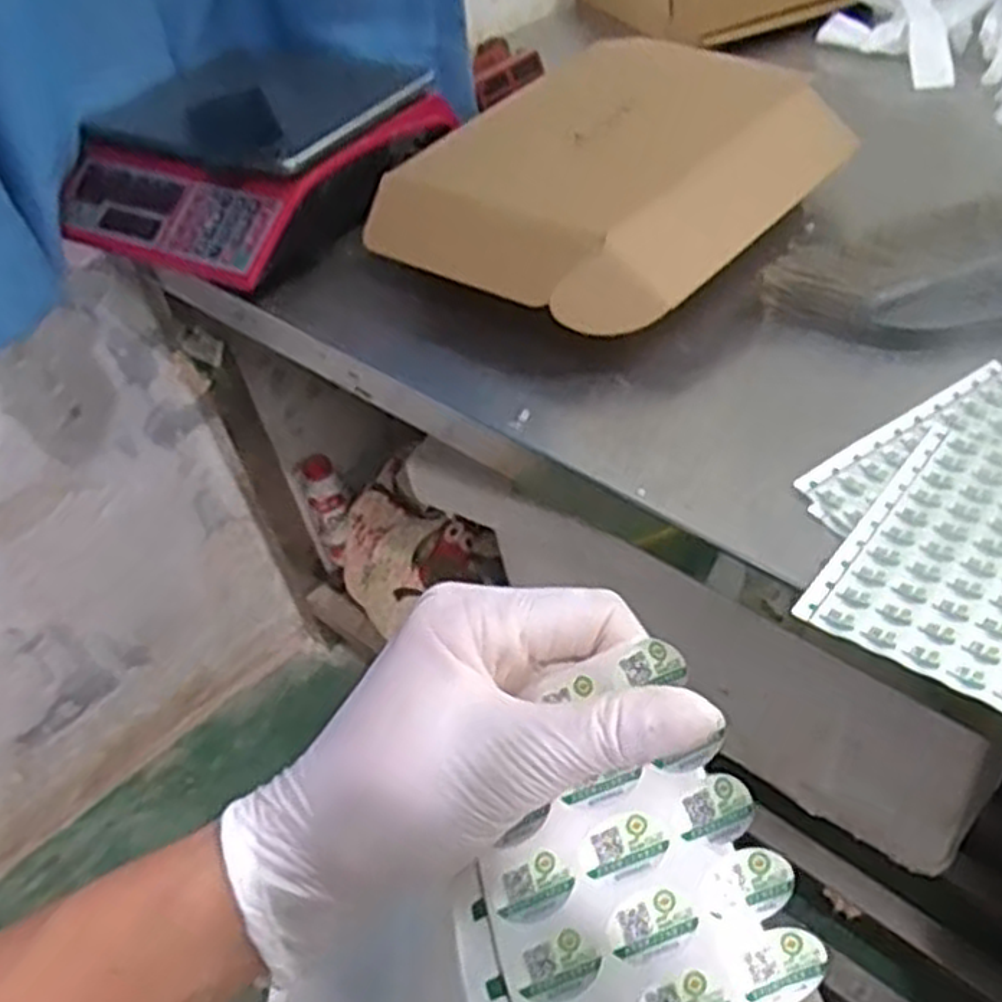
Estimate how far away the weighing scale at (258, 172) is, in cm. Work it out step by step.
Opposite edges: (83, 243), (428, 70)
True size ≈ 39.4 cm
Size in the image = √((428 - 83)² + (243 - 70)²) = 386 px
Focal length ≈ 970 px
Depth = focal length × true size / size in the image = 970 × 39.4 / 386 = 99.0 cm
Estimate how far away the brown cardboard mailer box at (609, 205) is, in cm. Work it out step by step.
Opposite edges: (363, 239), (855, 137)
True size ≈ 46.3 cm
Size in the image = √((855 - 363)² + (239 - 137)²) = 502 px
Depth = focal length × true size / size in the image = 970 × 46.3 / 502 = 89.5 cm
